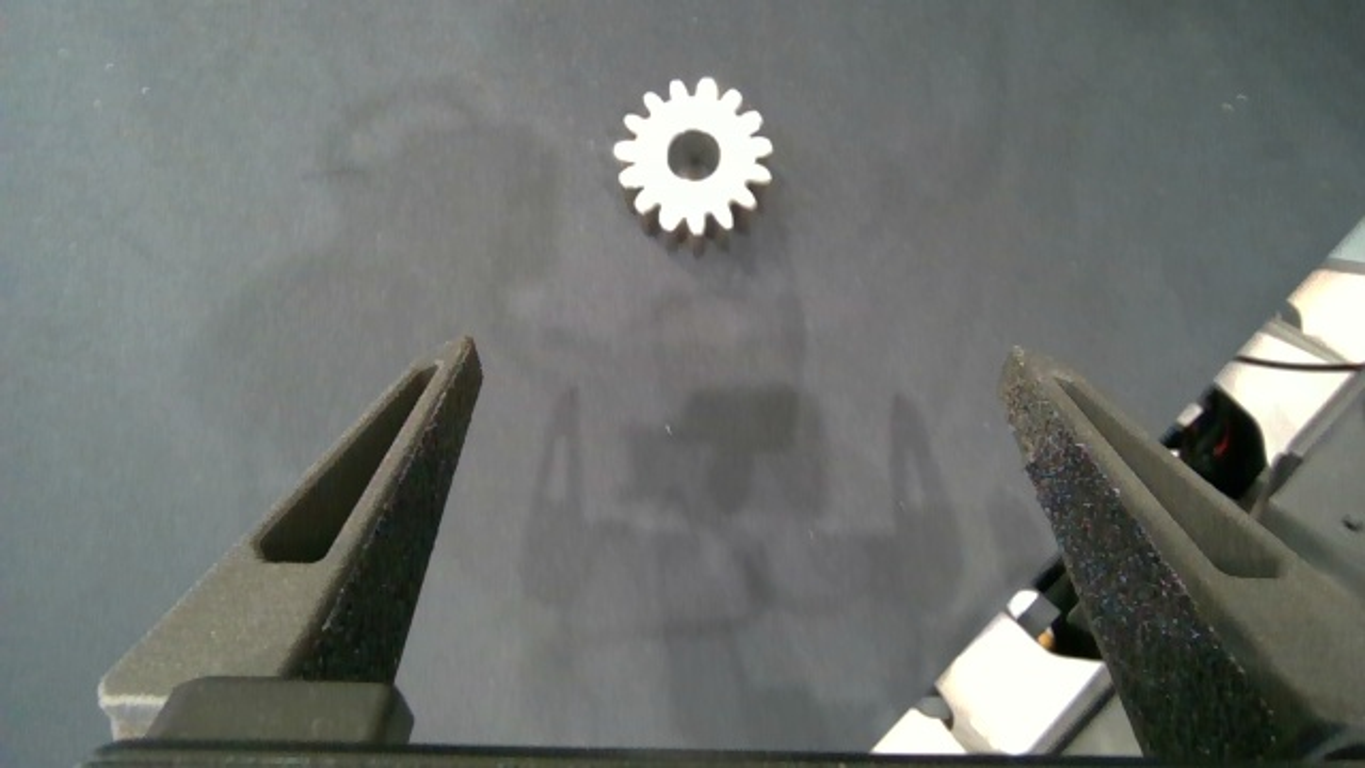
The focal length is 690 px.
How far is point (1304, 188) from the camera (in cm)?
21.6
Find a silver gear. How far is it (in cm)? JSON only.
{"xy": [698, 135], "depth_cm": 19.3}
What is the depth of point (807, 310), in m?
0.214
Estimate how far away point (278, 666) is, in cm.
6.5
